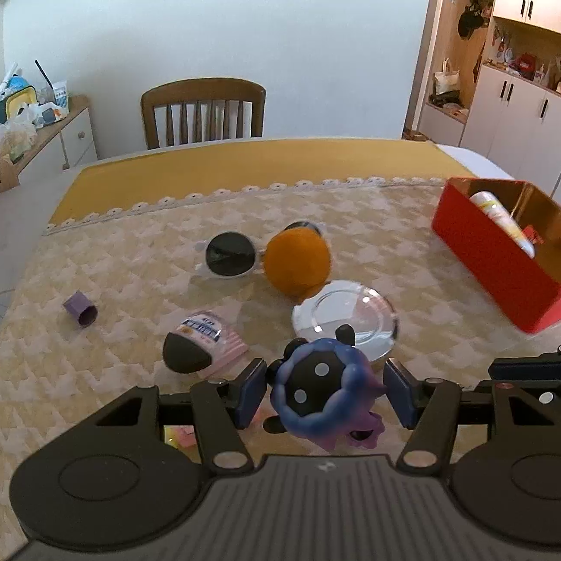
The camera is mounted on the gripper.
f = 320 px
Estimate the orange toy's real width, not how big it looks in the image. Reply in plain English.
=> I'd estimate 5.3 centimeters.
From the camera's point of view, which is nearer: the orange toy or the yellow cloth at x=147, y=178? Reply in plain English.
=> The orange toy, it seems.
